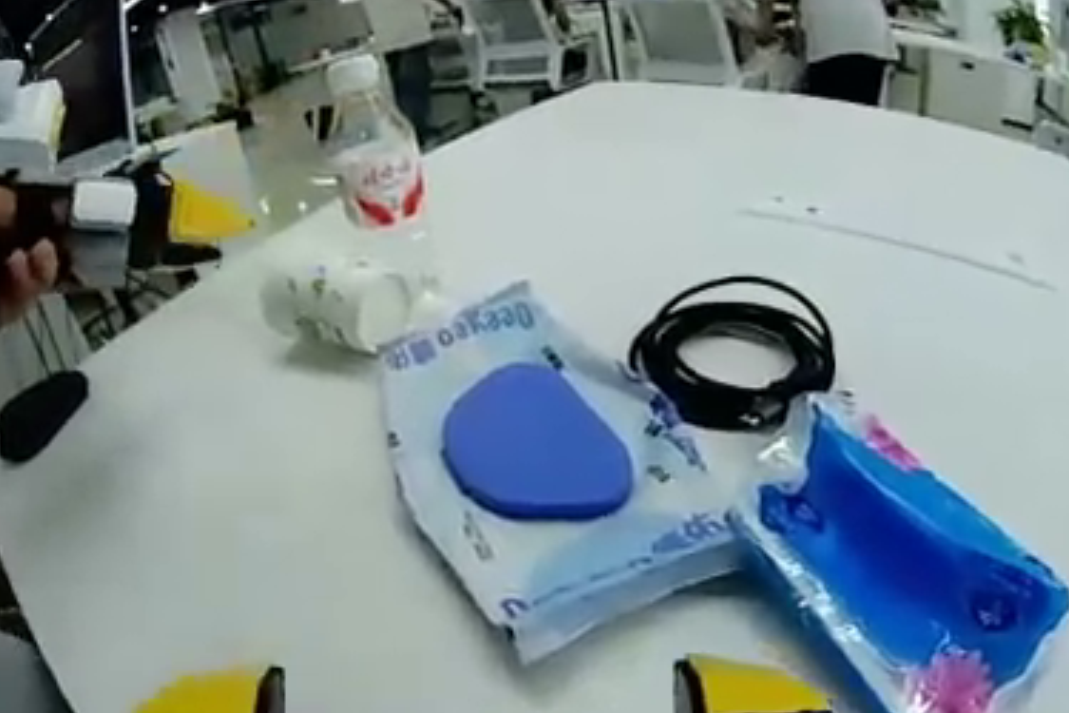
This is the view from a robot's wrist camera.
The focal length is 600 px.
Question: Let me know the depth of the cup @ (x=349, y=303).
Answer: About 34.5 cm

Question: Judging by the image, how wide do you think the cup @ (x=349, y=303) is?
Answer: About 5.3 cm

